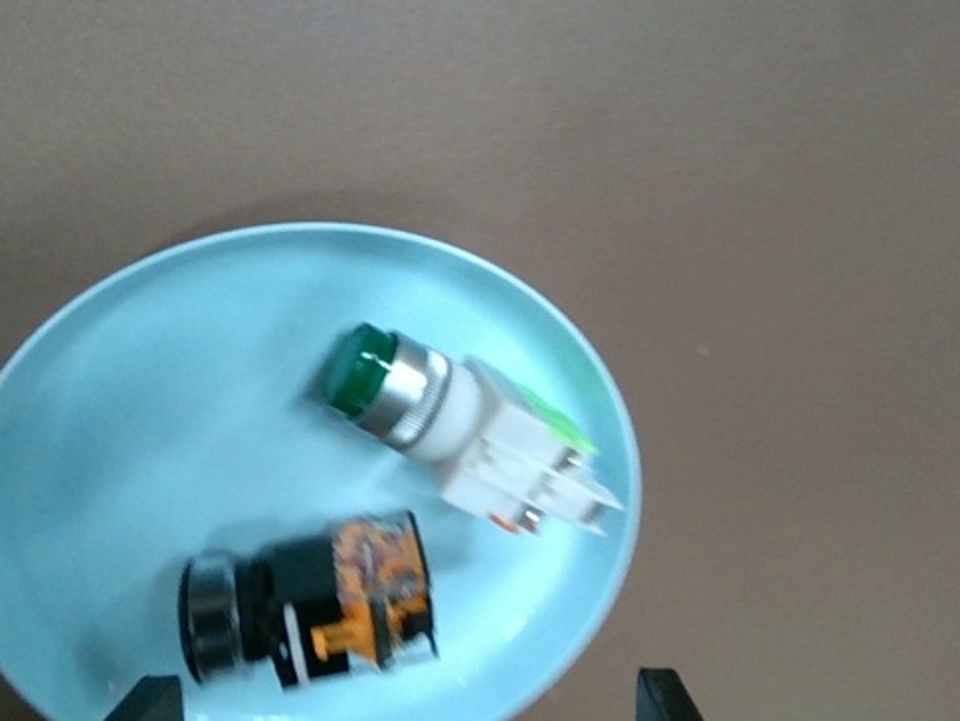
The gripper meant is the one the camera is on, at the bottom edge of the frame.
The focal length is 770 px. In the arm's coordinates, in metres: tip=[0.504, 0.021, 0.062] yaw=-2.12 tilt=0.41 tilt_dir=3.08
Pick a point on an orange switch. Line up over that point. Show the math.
Orange switch: pixel (319, 599)
Where the gripper would land: (381, 518)
Offset right in the image ≈ -0.020 m
Offset up in the image ≈ -0.009 m
Image right, in the arm's axes = (cos(yaw), sin(yaw)) = (cos(-2.12), sin(-2.12)) = (-0.522, -0.853)
Image up, in the arm's axes = (-sin(yaw), cos(yaw)) = (0.853, -0.522)
Move = offset right × image right + offset up × image up = -0.020 × (-0.522, -0.853) + (-0.009) × (0.853, -0.522) = (0.003, 0.022) m
Target = tip + move = (0.504, 0.021) + (0.003, 0.022) = (0.507, 0.043) m
Length of the move = √(0.003² + 0.022²) = 0.022 m
Already lined up (within 0.02 m)? 0.022 ≥ 0.02, so no
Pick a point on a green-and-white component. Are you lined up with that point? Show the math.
Green-and-white component: pixel (458, 424)
Where the gripper would land: (381, 518)
Offset right in the image ≈ 0.019 m
Offset up in the image ≈ 0.038 m
Image right, in the arm's axes = (cos(yaw), sin(yaw)) = (cos(-2.12), sin(-2.12)) = (-0.522, -0.853)
Image up, in the arm's axes = (-sin(yaw), cos(yaw)) = (0.853, -0.522)
Move = offset right × image right + offset up × image up = 0.019 × (-0.522, -0.853) + 0.038 × (0.853, -0.522) = (0.022, -0.036) m
Target = tip + move = (0.504, 0.021) + (0.022, -0.036) = (0.526, -0.015) m
Length of the move = √(0.022² + (-0.036)²) = 0.042 m
Lined up (within 0.02 m)? 0.042 ≥ 0.02, so no
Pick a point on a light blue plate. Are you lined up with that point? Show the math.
Light blue plate: pixel (123, 428)
Where the gripper would land: (381, 518)
Offset right in the image ≈ -0.066 m
Offset up in the image ≈ 0.035 m
Image right, in the arm's axes = (cos(yaw), sin(yaw)) = (cos(-2.12), sin(-2.12)) = (-0.522, -0.853)
Image up, in the arm's axes = (-sin(yaw), cos(yaw)) = (0.853, -0.522)
Move = offset right × image right + offset up × image up = -0.066 × (-0.522, -0.853) + 0.035 × (0.853, -0.522) = (0.064, 0.038) m
Target = tip + move = (0.504, 0.021) + (0.064, 0.038) = (0.568, 0.059) m
Length of the move = √(0.064² + 0.038²) = 0.074 m
Lined up (within 0.02 m)? 0.074 ≥ 0.02, so no
